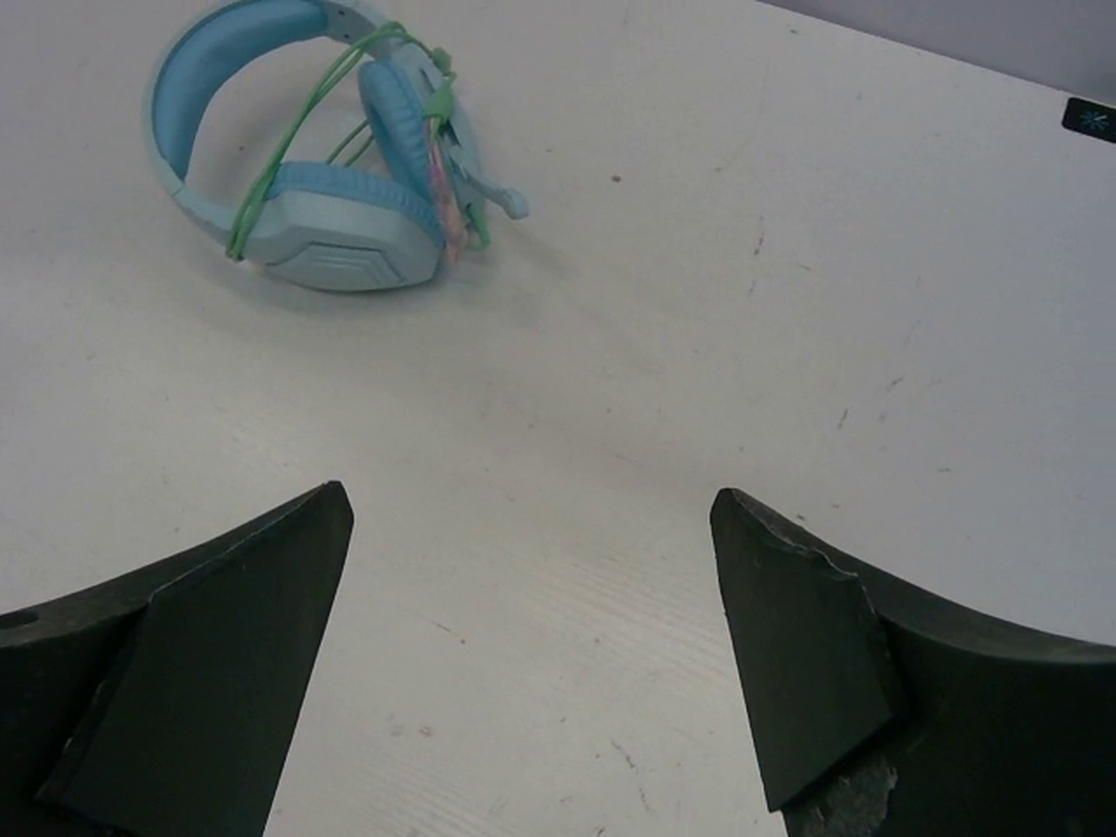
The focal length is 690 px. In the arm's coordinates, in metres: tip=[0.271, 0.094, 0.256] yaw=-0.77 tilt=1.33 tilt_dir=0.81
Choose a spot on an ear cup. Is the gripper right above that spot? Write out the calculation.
Ear cup: pixel (393, 105)
Where the gripper would land: (565, 648)
Offset right in the picture ≈ -0.099 m
Offset up in the picture ≈ 0.298 m
Picture right, in the arm's axes = (cos(yaw), sin(yaw)) = (cos(-0.77), sin(-0.77)) = (0.718, -0.696)
Picture up, in the arm's axes = (-sin(yaw), cos(yaw)) = (0.696, 0.718)
Move = offset right × picture right + offset up × picture up = -0.099 × (0.718, -0.696) + 0.298 × (0.696, 0.718) = (0.136, 0.283) m
Target = tip + move = (0.271, 0.094) + (0.136, 0.283) = (0.407, 0.377) m
Distance to move = √(0.136² + 0.283²) = 0.314 m
Lined up (within 0.02 m)? 0.314 ≥ 0.02, so no
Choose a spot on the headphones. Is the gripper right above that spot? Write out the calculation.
Headphones: pixel (326, 225)
Where the gripper would land: (565, 648)
Offset right in the picture ≈ -0.130 m
Offset up in the picture ≈ 0.215 m
Picture right, in the arm's axes = (cos(yaw), sin(yaw)) = (cos(-0.77), sin(-0.77)) = (0.718, -0.696)
Picture up, in the arm's axes = (-sin(yaw), cos(yaw)) = (0.696, 0.718)
Move = offset right × picture right + offset up × picture up = -0.130 × (0.718, -0.696) + 0.215 × (0.696, 0.718) = (0.056, 0.245) m
Target = tip + move = (0.271, 0.094) + (0.056, 0.245) = (0.327, 0.339) m
Distance to move = √(0.056² + 0.245²) = 0.251 m
Lined up (within 0.02 m)? 0.251 ≥ 0.02, so no
